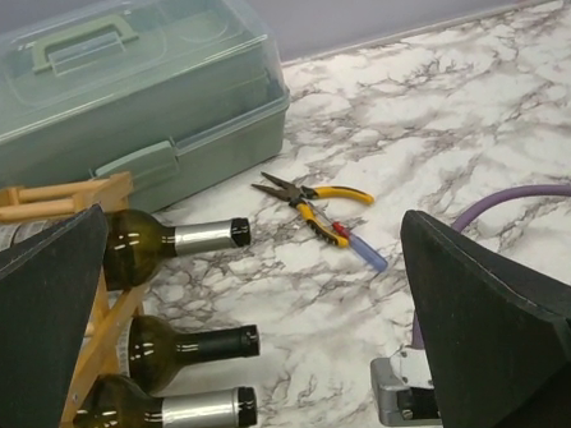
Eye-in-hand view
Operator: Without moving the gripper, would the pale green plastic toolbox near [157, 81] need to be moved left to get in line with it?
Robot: nope
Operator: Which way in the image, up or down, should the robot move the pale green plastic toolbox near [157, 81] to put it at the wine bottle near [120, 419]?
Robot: down
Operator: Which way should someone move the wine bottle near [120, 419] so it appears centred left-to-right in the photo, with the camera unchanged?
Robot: right
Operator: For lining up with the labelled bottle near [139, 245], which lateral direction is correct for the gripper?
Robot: left
